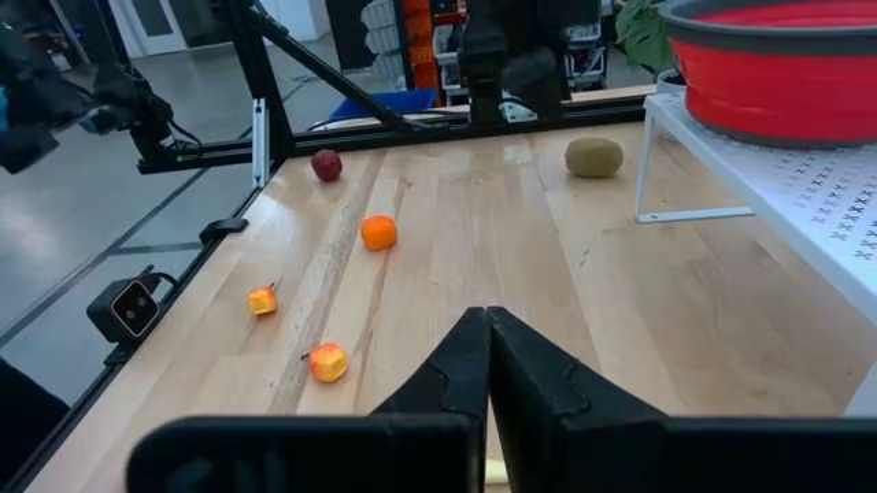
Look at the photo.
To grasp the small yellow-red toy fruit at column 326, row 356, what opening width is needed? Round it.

3 cm

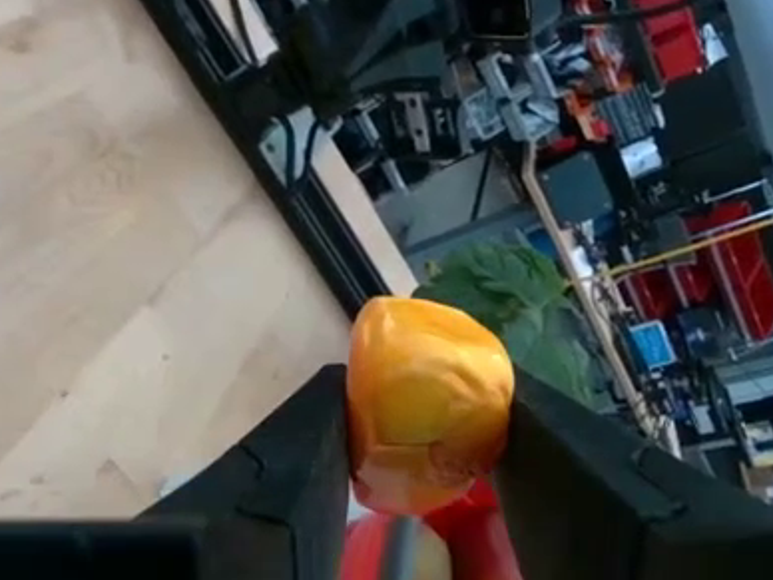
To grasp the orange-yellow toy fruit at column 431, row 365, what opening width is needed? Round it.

2 cm

